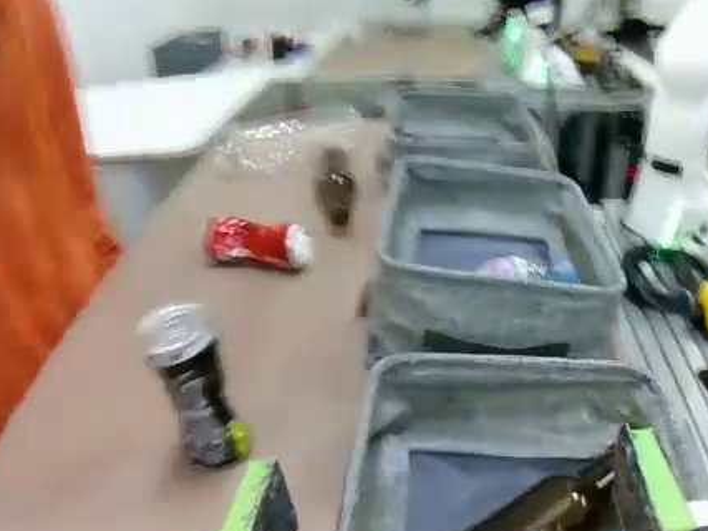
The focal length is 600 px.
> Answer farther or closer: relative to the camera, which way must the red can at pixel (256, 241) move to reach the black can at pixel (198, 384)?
Closer.
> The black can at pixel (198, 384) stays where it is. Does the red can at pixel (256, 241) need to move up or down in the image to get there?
Down.
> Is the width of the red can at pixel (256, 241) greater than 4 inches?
No.
